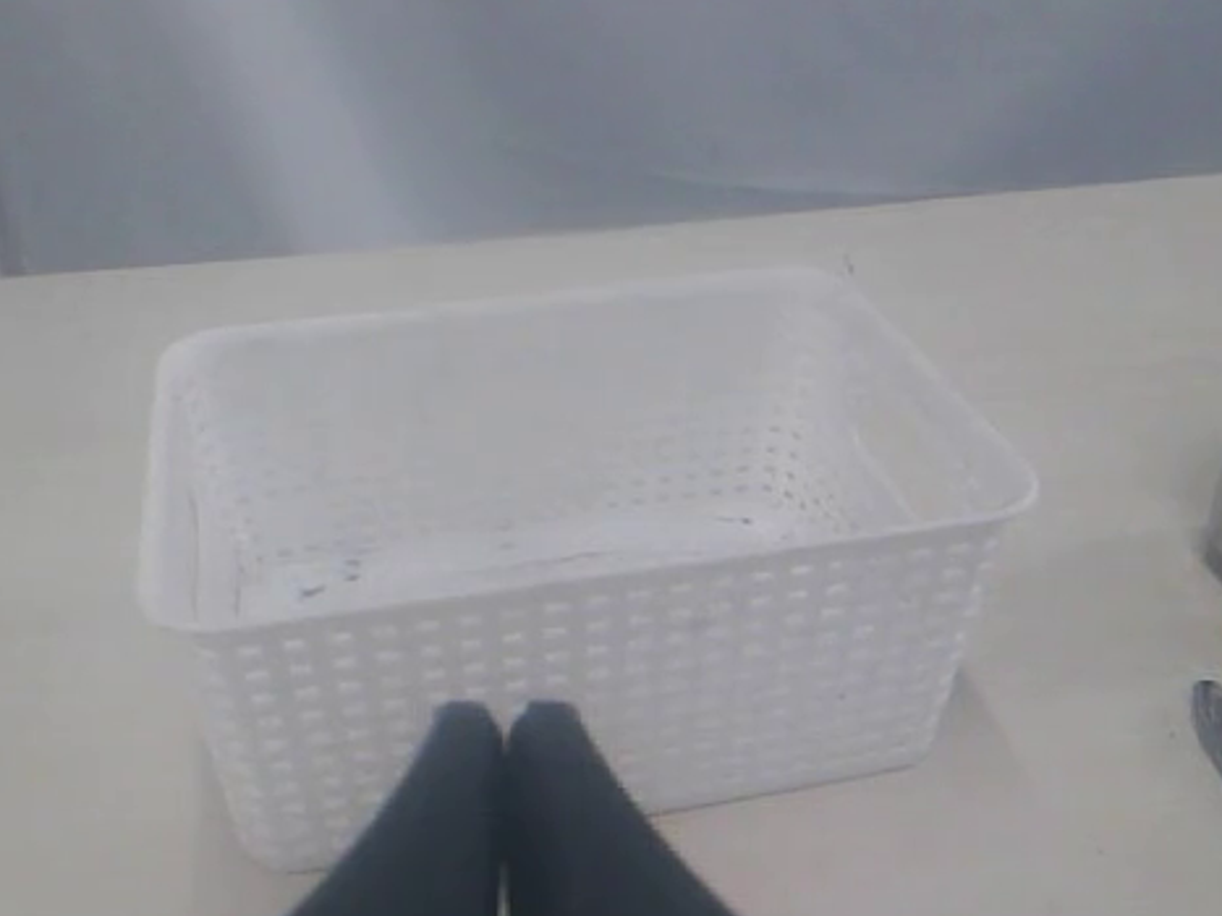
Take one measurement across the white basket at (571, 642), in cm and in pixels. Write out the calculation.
True size ≈ 20.0 cm
Opposite edges: (145, 613), (1016, 517)
Apparent size = √((1016 - 145)² + (613 - 517)²) = 876 px
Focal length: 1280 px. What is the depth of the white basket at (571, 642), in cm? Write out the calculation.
Distance = focal length · true size / apparent size = 1280 · 20.0 / 876 = 29.2 cm
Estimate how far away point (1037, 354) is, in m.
0.554
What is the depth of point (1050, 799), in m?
0.348
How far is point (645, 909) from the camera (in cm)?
7.8
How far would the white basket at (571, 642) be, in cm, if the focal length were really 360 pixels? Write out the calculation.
Distance = focal length · true size / apparent size = 360 · 20.0 / 876 = 8.2 cm
